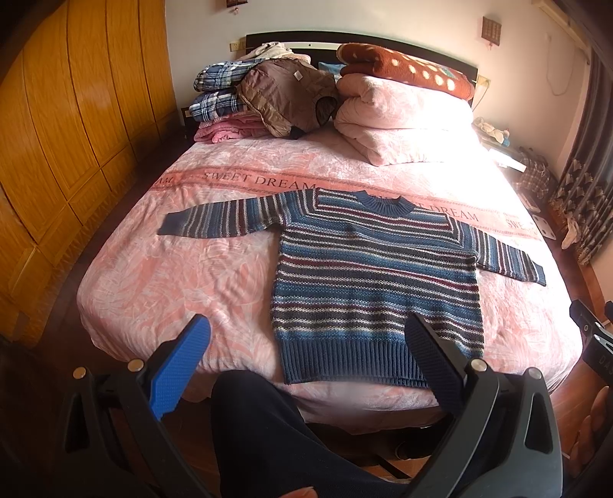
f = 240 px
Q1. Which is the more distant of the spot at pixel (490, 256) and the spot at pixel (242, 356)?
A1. spot at pixel (490, 256)

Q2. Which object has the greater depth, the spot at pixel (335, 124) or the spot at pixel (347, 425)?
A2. spot at pixel (335, 124)

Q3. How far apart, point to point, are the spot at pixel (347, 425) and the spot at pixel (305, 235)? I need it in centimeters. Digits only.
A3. 58.3

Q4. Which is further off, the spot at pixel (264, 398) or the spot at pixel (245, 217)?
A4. spot at pixel (245, 217)

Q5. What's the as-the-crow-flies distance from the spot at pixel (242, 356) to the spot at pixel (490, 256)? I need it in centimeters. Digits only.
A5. 70.7

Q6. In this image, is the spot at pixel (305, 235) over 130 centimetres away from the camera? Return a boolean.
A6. False

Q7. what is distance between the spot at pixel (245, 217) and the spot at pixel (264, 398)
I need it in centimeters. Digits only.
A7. 46.0

